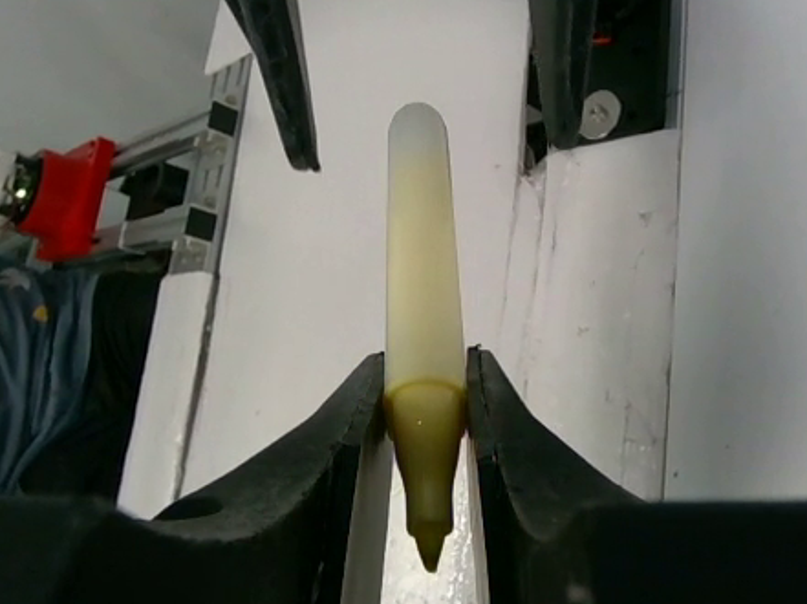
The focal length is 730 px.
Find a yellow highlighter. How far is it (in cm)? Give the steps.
Pixel: (423, 337)
Edges: (387, 338), (462, 338)
Apparent size = 462 - 387 = 75 px
Physical size ≈ 1.3 cm
Distance from the camera = focal length · physical size / apparent size = 730 · 1.3 / 75 = 12.7 cm
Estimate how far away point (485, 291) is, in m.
0.451
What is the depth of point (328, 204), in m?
0.604
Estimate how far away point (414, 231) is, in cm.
14.3
